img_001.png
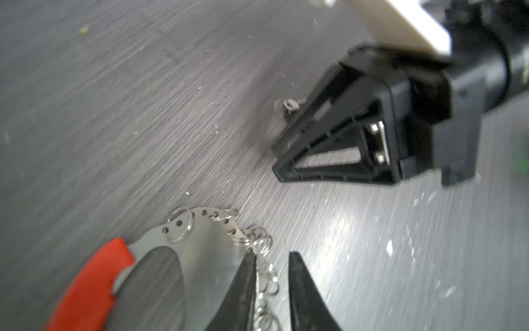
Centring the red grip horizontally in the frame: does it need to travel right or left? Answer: right
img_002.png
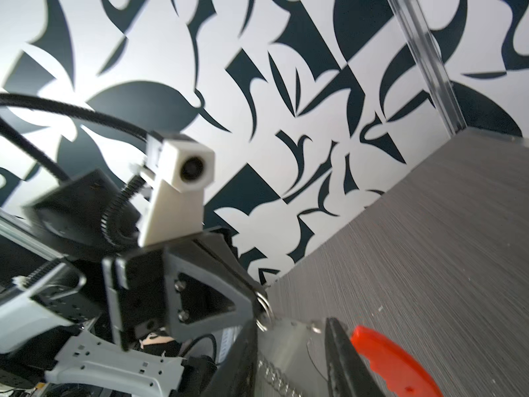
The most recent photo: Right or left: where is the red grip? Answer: right
